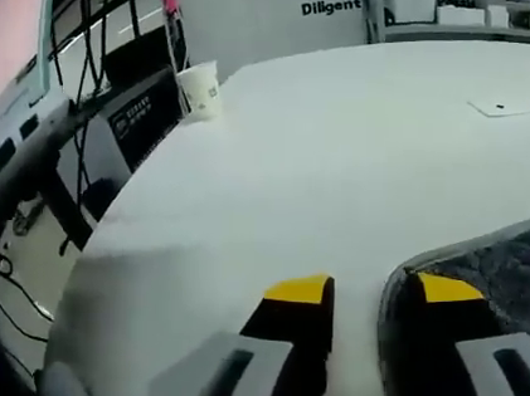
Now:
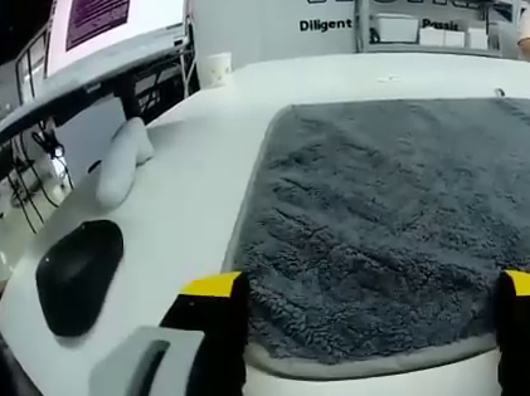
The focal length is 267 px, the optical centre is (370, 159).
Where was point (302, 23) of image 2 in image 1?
[305, 6]
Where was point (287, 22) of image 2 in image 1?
[287, 5]
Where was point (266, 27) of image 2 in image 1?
[263, 13]
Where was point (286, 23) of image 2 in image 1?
[286, 7]
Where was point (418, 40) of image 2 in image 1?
[437, 20]
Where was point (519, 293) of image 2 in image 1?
on the gripper
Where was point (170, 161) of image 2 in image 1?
out of view
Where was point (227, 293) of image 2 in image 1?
on the gripper
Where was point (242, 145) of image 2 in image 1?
out of view
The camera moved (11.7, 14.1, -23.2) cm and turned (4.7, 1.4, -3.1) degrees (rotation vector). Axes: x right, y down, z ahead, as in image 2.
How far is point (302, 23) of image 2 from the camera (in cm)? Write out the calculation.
In image 1: (305, 6)
Lens distortion: too large to triangulate
Depth ≈ 237.8 cm
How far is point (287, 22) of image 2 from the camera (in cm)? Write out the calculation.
In image 1: (287, 5)
Lens distortion: too large to triangulate
Depth ≈ 232.7 cm
